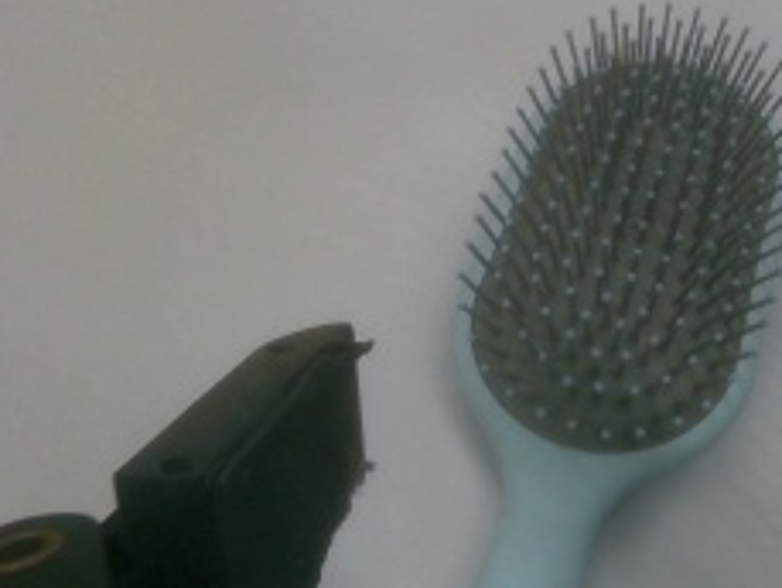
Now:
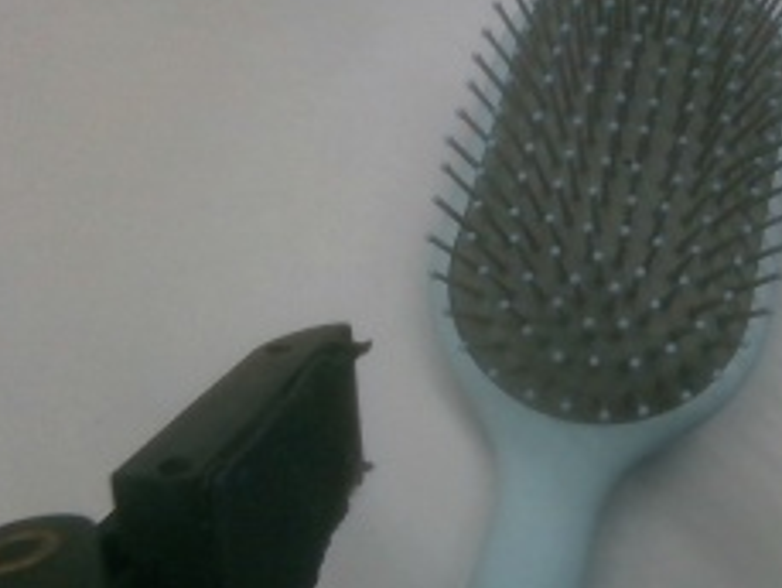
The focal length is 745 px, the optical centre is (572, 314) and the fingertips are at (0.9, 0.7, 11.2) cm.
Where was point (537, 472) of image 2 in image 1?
[539, 494]
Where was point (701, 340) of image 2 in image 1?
[693, 381]
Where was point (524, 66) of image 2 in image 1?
[549, 139]
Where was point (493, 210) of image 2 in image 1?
[516, 256]
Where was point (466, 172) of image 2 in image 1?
[494, 223]
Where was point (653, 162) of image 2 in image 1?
[658, 223]
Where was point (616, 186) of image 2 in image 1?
[625, 240]
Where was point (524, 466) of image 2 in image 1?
[527, 487]
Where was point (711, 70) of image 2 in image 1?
[710, 152]
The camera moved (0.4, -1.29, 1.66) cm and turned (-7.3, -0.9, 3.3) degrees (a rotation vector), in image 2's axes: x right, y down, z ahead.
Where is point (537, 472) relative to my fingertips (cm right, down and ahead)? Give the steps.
Match in image 1: (539, 494)
Lens distortion: small
Without the rotation = (539, 494) rotated by (7.3, 0.9, -3.3) degrees = (559, 397)
Parallax in y = 397 - 472 = -75 px
Pixels from centre = 397 - 314 = 83 px
Depth = (focal length * move down - pixels from centre * move ahead) / parallax = (745 * (-1.29) - 83 * 1.66) / (-75) = (-961.05 - 137.78) / (-75) = -1098.83 / (-75) = 14.7 cm
Right of the camera = (x - centre x) * depth / focal length = (537 - 572) * 14.7 / 745 = -0.7 cm
Down from the camera = (y - centre y) * depth / focal length = (472 - 314) * 14.7 / 745 = 3.1 cm
From the fingertips = (right, down, depth) - fingertips = (-0.7, 3.1, 14.7) - (0.9, 0.7, 11.2) = (-1.6, 2.4, 3.5) cm
Would the fingertips close on that exact spot? no
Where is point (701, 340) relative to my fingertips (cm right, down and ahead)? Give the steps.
Match in image 1: (693, 381)
Lens distortion: small
Without the rotation = (693, 381) rotated by (7.3, 0.9, -3.3) degrees = (706, 279)
Parallax in y = 279 - 340 = -61 px
Pixels from centre = 279 - 314 = -35 px
Depth = (focal length * move down - pixels from centre * move ahead) / parallax = (745 * (-1.29) - (-35) * 1.66) / (-61) = (-961.05 - (-58.1)) / (-61) = -902.95 / (-61) = 14.8 cm
Right of the camera = (x - centre x) * depth / focal length = (701 - 572) * 14.8 / 745 = 2.6 cm
Down from the camera = (y - centre y) * depth / focal length = (340 - 314) * 14.8 / 745 = 0.5 cm
From the fingertips = (right, down, depth) - fingertips = (2.6, 0.5, 14.8) - (0.9, 0.7, 11.2) = (1.7, -0.2, 3.6) cm
Would the fingertips close on that exact spot? no
